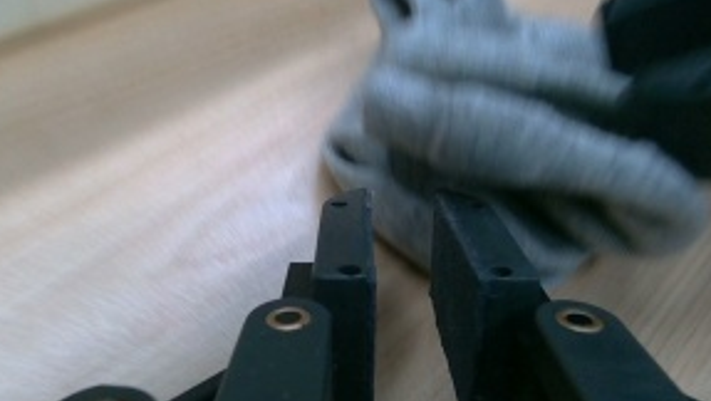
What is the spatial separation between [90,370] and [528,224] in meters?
0.087

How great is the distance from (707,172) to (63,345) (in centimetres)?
12.2

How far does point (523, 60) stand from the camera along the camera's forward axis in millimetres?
102

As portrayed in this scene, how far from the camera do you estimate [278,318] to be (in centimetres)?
6.7

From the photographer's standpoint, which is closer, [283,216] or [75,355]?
[75,355]

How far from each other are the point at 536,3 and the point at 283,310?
171 mm

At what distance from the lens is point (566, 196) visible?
9.4 cm

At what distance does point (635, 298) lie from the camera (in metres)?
0.132

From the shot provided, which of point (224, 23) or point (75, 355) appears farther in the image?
point (224, 23)

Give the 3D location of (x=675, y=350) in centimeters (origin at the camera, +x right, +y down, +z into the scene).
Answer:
(7.5, 3.5, 12.6)

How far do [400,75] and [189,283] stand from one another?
6.1 centimetres

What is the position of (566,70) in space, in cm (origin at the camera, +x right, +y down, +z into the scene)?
(3.9, -2.4, 10.1)

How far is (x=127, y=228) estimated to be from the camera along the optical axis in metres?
0.117

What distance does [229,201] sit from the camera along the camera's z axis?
0.126 metres

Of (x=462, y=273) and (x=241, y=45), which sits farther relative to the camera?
(x=241, y=45)

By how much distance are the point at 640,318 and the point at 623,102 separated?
0.060 metres

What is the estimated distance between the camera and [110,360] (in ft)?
0.333

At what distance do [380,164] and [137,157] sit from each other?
0.198ft

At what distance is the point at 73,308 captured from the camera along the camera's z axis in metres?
0.106

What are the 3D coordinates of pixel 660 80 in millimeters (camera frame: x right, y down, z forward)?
(52, -20, 92)

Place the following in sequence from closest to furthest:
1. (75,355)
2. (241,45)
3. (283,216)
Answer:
(75,355)
(283,216)
(241,45)

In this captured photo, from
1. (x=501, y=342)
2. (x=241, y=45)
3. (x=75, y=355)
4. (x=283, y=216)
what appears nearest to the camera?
(x=501, y=342)

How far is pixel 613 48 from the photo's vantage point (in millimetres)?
108
